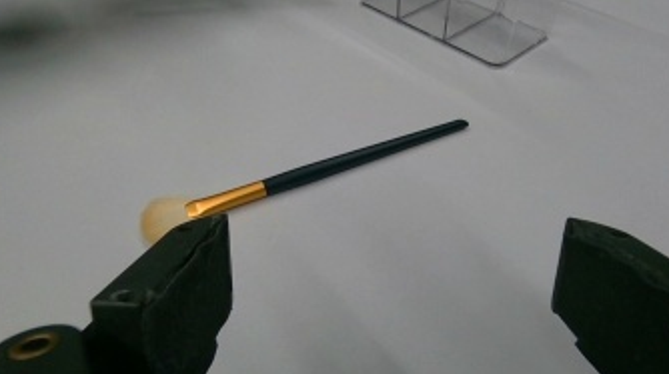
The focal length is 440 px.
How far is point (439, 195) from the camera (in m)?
0.200
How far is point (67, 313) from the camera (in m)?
0.170
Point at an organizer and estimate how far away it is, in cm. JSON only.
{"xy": [481, 9], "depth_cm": 24.8}
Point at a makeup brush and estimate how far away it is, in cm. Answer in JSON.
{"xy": [169, 211], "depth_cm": 19.1}
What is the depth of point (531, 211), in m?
0.191
